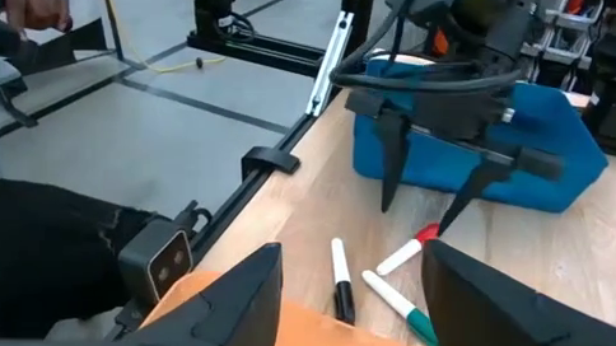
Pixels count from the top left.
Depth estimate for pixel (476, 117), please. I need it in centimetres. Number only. 29.1
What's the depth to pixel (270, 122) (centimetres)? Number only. 212.5
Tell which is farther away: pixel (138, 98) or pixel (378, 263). pixel (138, 98)
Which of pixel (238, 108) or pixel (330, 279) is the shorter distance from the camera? pixel (330, 279)
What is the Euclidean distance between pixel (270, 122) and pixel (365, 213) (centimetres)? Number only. 175.9
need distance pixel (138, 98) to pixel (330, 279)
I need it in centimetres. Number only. 214.9
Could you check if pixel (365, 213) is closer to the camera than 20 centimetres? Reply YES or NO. NO
